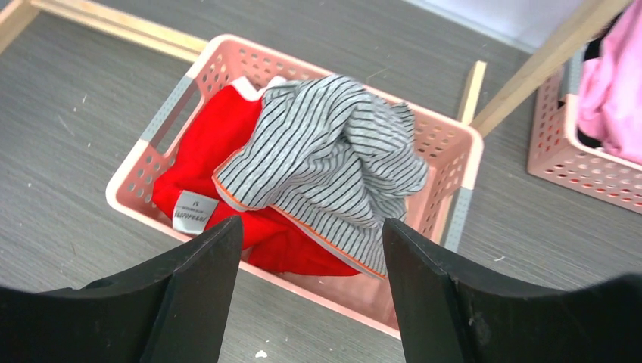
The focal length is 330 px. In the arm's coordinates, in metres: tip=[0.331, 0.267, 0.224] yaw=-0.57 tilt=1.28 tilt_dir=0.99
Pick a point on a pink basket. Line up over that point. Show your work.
Pink basket: pixel (449, 143)
Going straight down, the gripper lands at: (304, 282)
Gap right in the image ≈ 0.151 m
Gap up in the image ≈ 0.136 m
Image right, in the arm's axes = (cos(yaw), sin(yaw)) = (cos(-0.57), sin(-0.57)) = (0.842, -0.540)
Image up, in the arm's axes = (-sin(yaw), cos(yaw)) = (0.540, 0.842)
Move = gap right * image right + gap up * image up = 0.151 * (0.842, -0.540) + 0.136 * (0.540, 0.842) = (0.201, 0.033) m
Goal = tip + move = (0.331, 0.267) + (0.201, 0.033) = (0.532, 0.300) m
Distance to move = sqrt(0.201^2 + 0.033^2) = 0.204 m
Lined up before moving (within 0.02 m)? 0.204 >= 0.02, so no
